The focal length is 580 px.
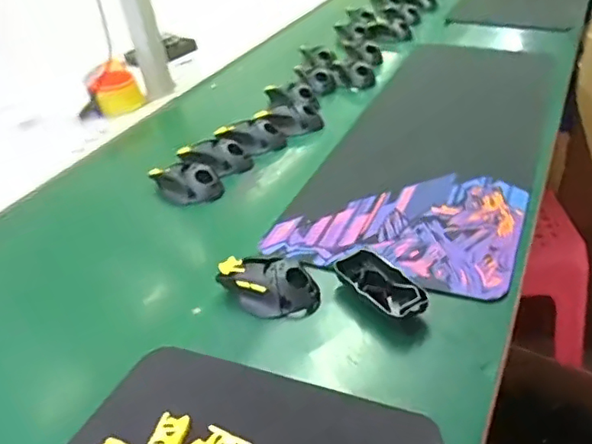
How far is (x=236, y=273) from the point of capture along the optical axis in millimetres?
637

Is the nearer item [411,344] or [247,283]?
[411,344]

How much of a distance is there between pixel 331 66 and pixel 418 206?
537 millimetres

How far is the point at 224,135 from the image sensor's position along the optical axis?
3.175 ft

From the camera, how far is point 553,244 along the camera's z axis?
1113mm

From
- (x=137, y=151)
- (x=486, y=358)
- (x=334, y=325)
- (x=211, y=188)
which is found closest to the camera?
(x=486, y=358)

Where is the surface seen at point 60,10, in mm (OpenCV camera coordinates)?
(-406, -368, 1150)

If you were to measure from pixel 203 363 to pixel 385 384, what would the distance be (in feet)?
0.562

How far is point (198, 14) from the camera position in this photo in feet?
6.417

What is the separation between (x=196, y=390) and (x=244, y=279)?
13.8 cm

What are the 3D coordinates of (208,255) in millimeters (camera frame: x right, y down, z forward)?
(-177, 78, 1268)

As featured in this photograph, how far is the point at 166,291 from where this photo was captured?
49.20 inches

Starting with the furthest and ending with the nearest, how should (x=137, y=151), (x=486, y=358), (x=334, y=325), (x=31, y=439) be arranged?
(x=137, y=151) > (x=31, y=439) > (x=334, y=325) > (x=486, y=358)

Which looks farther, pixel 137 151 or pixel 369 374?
pixel 137 151

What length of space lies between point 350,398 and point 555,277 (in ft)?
2.528

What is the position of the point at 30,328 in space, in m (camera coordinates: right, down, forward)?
(-0.468, 0.198, 1.108)

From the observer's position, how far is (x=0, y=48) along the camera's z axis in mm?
1151

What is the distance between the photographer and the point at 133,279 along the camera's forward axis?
1.219 m

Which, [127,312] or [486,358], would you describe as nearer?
[486,358]

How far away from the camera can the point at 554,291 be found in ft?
3.651

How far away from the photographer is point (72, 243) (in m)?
1.152

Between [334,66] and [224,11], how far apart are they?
2.989ft

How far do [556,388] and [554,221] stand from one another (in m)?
0.401
